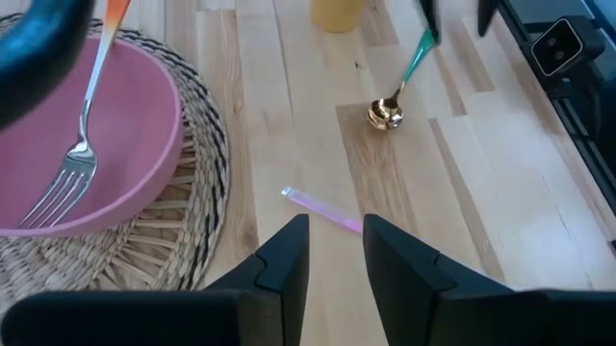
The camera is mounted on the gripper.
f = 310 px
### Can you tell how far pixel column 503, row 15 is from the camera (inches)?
14.7

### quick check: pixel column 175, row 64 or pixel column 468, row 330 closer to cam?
pixel column 468, row 330

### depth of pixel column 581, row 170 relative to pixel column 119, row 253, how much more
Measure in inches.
2.2

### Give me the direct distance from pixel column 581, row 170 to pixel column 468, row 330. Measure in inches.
13.3

